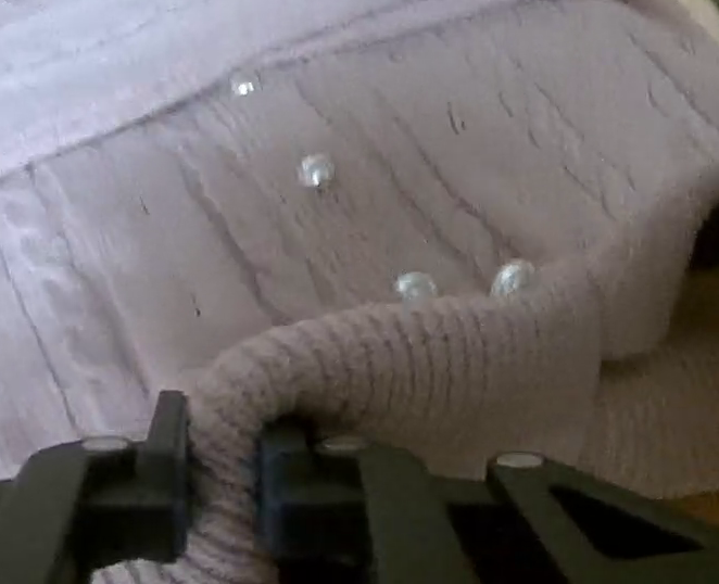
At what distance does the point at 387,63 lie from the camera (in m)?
0.33

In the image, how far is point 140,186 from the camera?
0.894ft

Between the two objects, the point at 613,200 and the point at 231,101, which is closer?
the point at 613,200

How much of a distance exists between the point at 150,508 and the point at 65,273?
16.4 cm

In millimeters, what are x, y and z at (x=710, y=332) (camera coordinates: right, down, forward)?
(99, 13, 210)

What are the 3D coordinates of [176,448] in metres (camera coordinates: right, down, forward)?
(-0.025, 0.022, 0.109)

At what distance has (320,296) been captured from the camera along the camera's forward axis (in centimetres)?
24.0

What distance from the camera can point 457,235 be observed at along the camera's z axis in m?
0.26

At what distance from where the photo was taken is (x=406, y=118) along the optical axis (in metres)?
0.31

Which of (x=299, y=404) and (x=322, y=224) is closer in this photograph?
(x=299, y=404)

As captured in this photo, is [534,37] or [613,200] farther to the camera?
[534,37]

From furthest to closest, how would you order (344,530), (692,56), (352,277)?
1. (692,56)
2. (352,277)
3. (344,530)

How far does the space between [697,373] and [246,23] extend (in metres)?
0.25

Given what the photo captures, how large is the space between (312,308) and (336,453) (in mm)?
131

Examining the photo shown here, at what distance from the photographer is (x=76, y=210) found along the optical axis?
10.33 inches

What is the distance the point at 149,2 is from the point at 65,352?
21.4 centimetres

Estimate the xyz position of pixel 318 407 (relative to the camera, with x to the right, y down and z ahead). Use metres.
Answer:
(-0.006, 0.019, 0.134)

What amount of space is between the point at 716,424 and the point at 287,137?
181mm

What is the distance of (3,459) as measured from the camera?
19.2cm

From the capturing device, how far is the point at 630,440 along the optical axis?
195 mm

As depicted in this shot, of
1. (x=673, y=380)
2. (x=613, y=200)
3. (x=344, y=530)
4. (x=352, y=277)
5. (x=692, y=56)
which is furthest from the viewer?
(x=692, y=56)

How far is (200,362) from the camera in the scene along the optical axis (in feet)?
0.72

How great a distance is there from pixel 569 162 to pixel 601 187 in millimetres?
17
